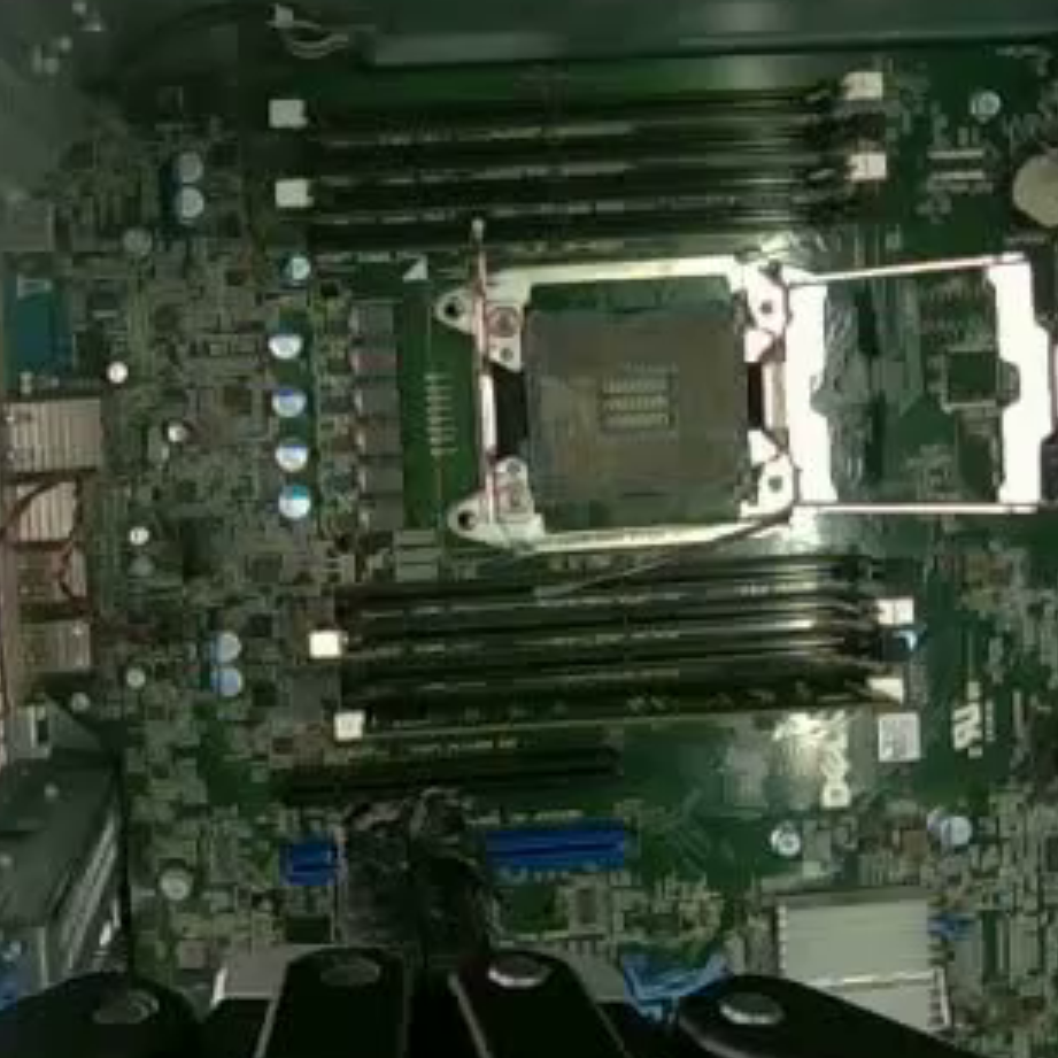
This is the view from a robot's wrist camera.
The estimated width of the processor chip located at 635,394 is 6 cm.
The estimated depth of the processor chip located at 635,394 from the camera is 36 cm.
From the lens, the motherboard located at 580,529 is about 36 cm away.
